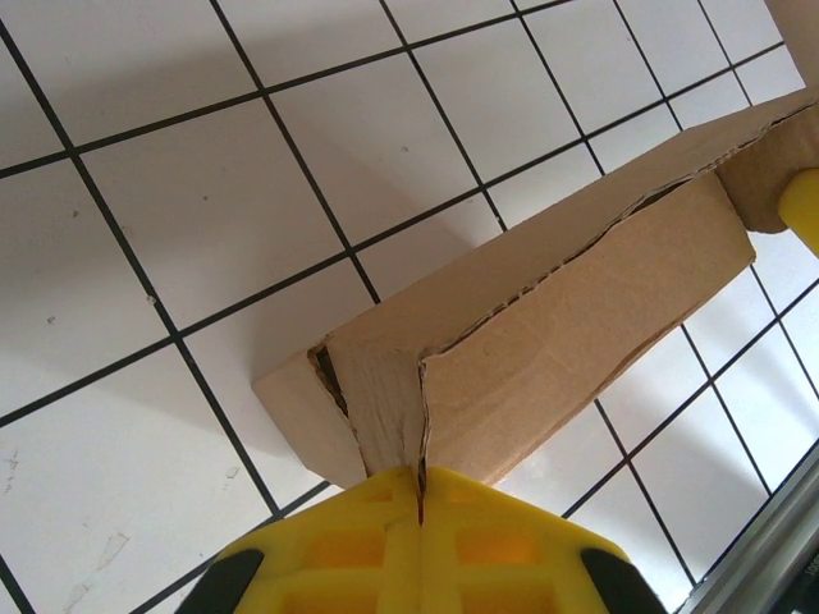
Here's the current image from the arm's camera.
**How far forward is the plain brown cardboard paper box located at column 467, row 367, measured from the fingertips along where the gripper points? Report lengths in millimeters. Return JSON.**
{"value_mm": 36}

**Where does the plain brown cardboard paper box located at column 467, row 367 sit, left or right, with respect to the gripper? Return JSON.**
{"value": "right"}

